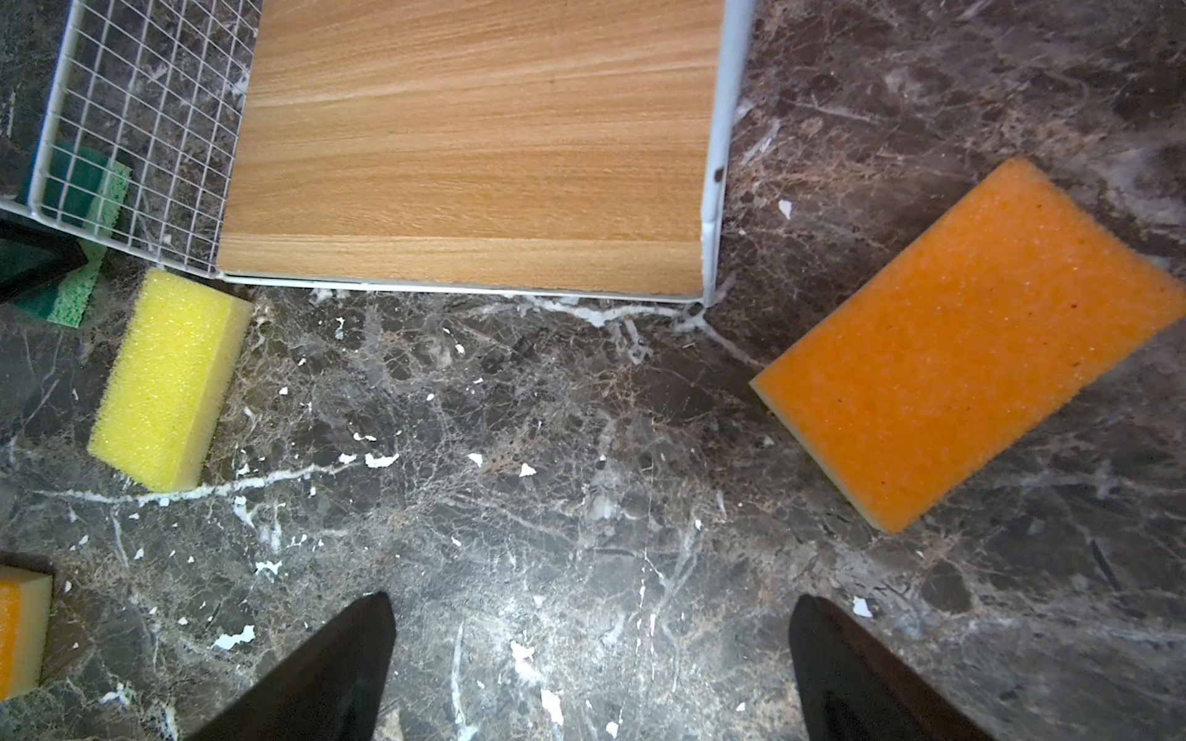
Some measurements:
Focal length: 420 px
1. If the yellow sponge located at x=179, y=351 stays put, which way does the orange rectangular foam sponge located at x=1015, y=302 go to reach it, right or left?
1) left
2) right
1)
2. If the orange rectangular foam sponge located at x=1015, y=302 is the reference, is the yellow sponge located at x=179, y=351 farther from the camera or closer?
1) closer
2) farther
2)
3. Is the yellow sponge located at x=179, y=351 over 2 in wide?
1) Yes
2) No
1)
